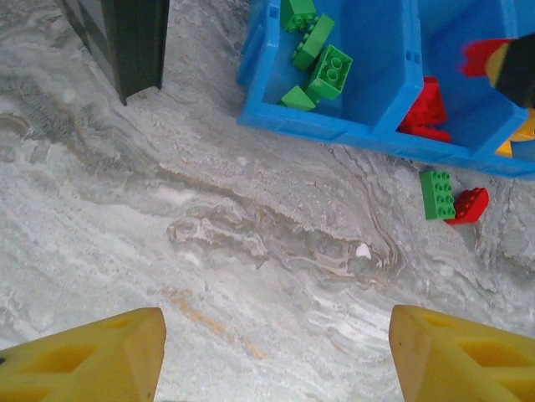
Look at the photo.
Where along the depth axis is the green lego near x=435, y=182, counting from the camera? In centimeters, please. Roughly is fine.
Looks like 43cm.

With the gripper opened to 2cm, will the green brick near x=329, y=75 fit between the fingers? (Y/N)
N

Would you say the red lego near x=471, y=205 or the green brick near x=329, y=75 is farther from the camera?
The more distant is the red lego.

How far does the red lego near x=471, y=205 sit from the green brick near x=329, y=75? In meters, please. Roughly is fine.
0.25m

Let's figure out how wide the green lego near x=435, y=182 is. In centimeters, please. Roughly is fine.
4cm

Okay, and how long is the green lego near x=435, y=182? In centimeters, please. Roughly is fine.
6cm, roughly.

